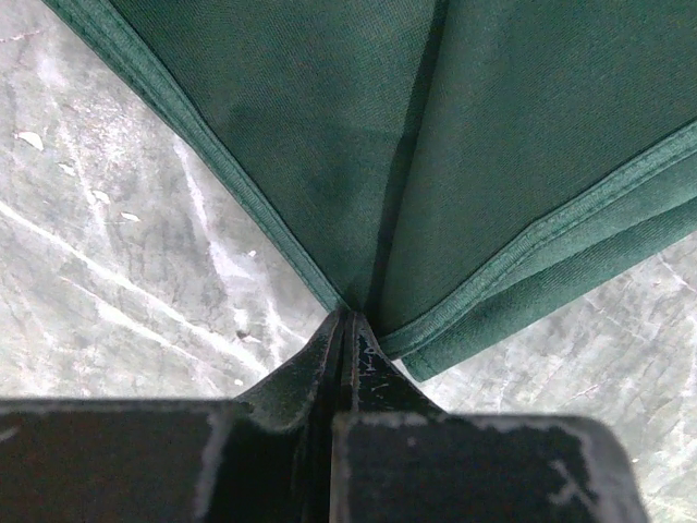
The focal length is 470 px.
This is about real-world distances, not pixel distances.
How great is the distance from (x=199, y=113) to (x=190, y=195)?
2.4 centimetres

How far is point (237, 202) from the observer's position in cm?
13.1

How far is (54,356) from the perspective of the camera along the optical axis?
160 millimetres

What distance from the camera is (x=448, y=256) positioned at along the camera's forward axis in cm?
12.9

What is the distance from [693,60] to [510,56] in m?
0.044

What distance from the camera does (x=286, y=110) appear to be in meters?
0.118

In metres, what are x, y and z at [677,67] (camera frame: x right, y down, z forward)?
(0.078, -0.046, 0.108)

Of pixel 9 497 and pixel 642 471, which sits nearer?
pixel 9 497

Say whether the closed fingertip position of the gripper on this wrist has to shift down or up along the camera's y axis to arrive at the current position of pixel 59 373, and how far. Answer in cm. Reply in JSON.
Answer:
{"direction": "down", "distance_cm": 2.0}

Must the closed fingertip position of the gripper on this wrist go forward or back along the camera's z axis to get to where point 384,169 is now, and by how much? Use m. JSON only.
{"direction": "back", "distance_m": 0.023}

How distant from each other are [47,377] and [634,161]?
0.195 m

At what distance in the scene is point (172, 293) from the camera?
5.84 inches

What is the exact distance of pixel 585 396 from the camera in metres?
0.172

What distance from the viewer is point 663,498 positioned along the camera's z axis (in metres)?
0.203

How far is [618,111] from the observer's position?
112 millimetres

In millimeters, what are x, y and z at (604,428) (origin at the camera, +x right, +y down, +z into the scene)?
(19, 12, 34)

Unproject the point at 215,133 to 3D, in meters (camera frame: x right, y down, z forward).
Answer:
(-0.034, -0.033, 0.121)

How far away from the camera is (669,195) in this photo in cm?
12.5

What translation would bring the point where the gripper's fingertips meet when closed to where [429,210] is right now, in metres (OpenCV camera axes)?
(0.022, -0.032, -0.025)

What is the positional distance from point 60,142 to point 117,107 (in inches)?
0.75

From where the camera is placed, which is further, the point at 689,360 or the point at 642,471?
the point at 642,471

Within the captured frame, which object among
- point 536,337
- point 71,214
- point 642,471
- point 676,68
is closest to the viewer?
point 676,68

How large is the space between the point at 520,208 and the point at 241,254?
80 millimetres

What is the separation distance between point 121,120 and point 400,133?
0.236 feet

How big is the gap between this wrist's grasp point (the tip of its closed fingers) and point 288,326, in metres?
0.020

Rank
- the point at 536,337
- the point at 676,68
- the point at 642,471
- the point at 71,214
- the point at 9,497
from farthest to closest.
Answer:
1. the point at 642,471
2. the point at 536,337
3. the point at 71,214
4. the point at 676,68
5. the point at 9,497

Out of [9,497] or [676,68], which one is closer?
[9,497]
